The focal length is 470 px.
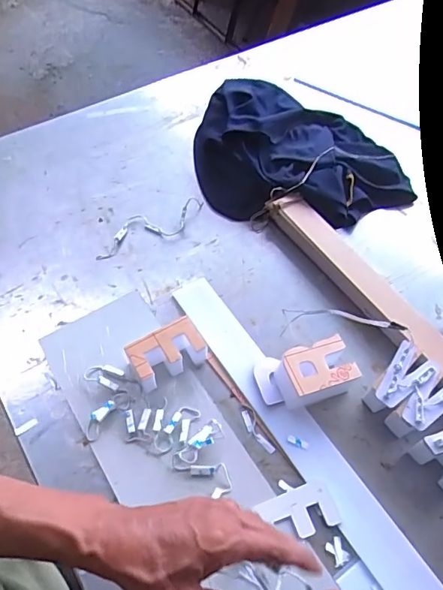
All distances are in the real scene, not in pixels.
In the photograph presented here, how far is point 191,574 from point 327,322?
34.7 cm

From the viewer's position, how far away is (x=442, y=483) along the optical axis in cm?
50.4

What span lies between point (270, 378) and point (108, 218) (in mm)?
337

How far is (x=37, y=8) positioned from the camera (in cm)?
238.5

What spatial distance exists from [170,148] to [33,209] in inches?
9.51

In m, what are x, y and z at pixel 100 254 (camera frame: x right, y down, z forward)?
(-0.167, -0.056, 0.653)

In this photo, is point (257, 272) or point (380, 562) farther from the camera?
point (257, 272)

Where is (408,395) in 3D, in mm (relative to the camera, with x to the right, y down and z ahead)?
(203, 109, 515)

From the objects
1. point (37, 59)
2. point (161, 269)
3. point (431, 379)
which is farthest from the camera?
point (37, 59)

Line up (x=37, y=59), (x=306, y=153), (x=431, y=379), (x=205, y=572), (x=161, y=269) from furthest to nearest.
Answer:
(x=37, y=59), (x=306, y=153), (x=161, y=269), (x=431, y=379), (x=205, y=572)

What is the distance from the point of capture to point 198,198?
715 millimetres

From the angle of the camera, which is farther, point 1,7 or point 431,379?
point 1,7

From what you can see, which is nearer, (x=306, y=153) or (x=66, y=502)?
(x=66, y=502)

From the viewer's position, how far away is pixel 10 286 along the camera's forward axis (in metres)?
0.619

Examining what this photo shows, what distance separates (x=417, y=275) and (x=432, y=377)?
0.189 m

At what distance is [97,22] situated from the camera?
2.371m

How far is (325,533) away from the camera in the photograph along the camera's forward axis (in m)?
0.475

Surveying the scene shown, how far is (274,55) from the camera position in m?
0.952

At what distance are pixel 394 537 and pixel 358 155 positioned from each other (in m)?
0.539

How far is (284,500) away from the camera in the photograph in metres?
0.486

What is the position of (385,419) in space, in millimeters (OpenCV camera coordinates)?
(188, 142, 541)

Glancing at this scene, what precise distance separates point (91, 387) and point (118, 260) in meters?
0.185

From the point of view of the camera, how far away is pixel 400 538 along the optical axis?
1.544ft
